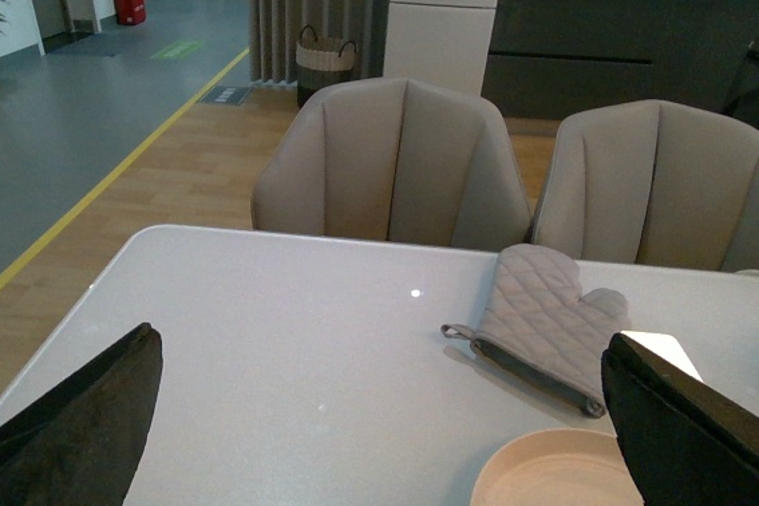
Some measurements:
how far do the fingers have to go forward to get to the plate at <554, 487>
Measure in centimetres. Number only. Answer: 20.0
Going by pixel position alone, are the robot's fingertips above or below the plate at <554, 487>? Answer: above
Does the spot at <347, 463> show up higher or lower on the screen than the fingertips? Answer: lower
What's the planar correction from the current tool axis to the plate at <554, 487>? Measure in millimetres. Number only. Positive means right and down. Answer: [180, 337]
